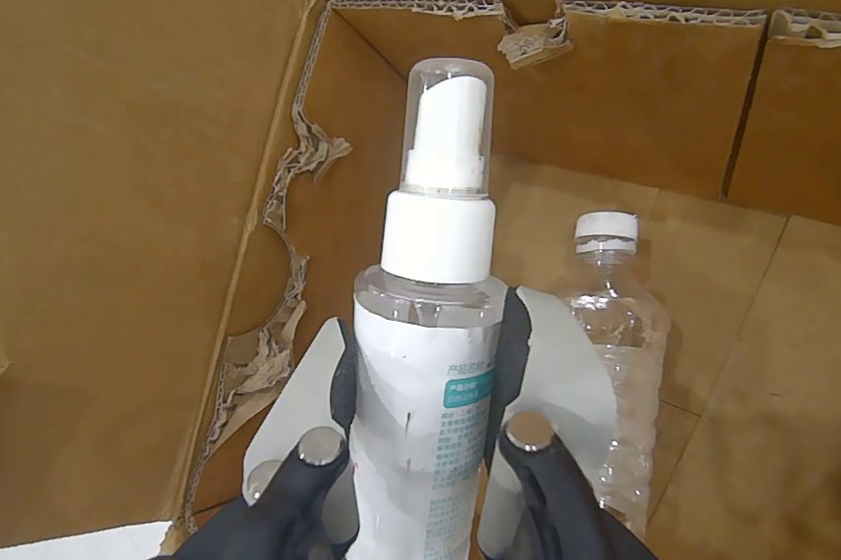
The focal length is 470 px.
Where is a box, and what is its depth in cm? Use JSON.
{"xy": [100, 199], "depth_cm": 14.6}
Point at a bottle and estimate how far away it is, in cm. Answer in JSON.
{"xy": [432, 304], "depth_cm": 10.8}
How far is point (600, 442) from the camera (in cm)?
8.9
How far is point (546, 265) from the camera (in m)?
0.28
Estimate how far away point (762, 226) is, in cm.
22.9
